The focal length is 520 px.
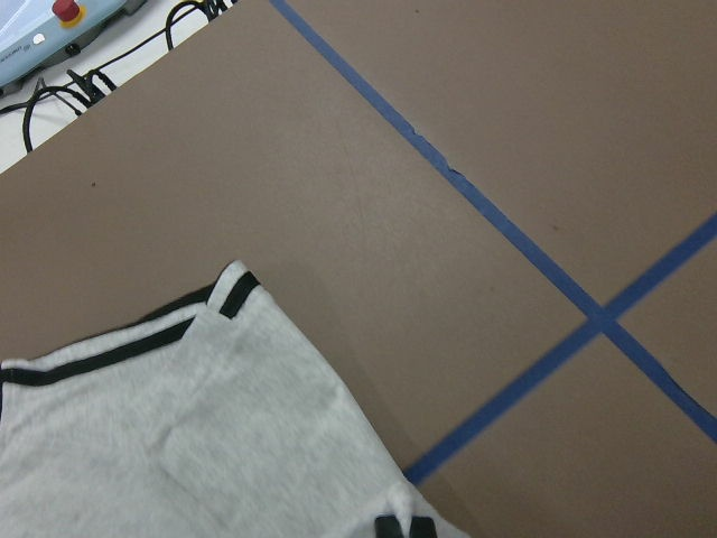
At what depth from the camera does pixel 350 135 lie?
381mm

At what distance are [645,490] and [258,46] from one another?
0.42 m

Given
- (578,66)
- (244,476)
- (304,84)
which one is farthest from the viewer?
(304,84)

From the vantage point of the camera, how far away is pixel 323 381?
0.990ft

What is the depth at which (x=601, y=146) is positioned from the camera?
332 mm

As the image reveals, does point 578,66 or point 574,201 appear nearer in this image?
point 574,201

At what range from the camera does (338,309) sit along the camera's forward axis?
0.33 m

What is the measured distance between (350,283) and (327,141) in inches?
4.56

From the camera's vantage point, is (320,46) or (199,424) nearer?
(199,424)

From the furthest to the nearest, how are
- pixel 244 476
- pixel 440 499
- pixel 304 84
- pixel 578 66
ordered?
pixel 304 84
pixel 578 66
pixel 244 476
pixel 440 499

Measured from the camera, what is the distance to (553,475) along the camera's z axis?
0.26m

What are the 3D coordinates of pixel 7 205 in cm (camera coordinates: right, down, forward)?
(-29.4, -5.1, 43.0)

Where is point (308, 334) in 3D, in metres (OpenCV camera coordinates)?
(-0.032, 0.042, 0.325)

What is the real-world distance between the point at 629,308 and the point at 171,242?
303 millimetres

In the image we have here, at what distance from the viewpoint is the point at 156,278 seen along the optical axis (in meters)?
0.37

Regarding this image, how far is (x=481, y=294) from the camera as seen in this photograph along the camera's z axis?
0.31 metres

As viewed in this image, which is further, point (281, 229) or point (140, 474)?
point (281, 229)

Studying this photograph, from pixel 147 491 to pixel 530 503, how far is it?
21.8cm

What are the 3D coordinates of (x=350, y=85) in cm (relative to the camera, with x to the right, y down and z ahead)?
(-0.8, -14.0, 40.0)

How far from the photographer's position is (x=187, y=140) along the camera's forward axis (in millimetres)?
415

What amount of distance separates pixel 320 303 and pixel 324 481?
0.11m

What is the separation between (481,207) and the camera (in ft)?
1.10

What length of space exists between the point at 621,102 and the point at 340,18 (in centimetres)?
23.2
